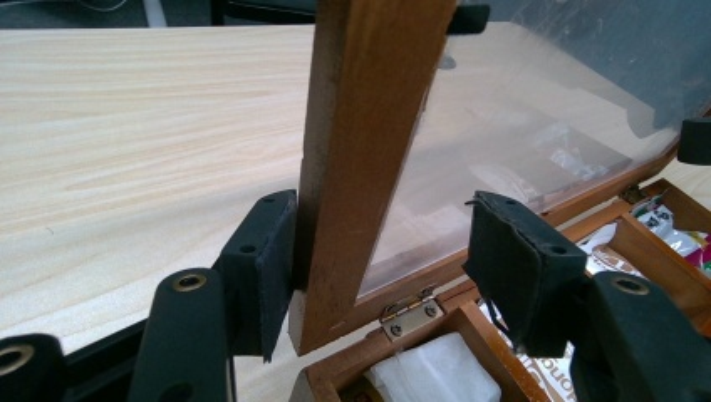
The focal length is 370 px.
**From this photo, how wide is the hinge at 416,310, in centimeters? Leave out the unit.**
1.1

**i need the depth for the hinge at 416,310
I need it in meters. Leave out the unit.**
0.132

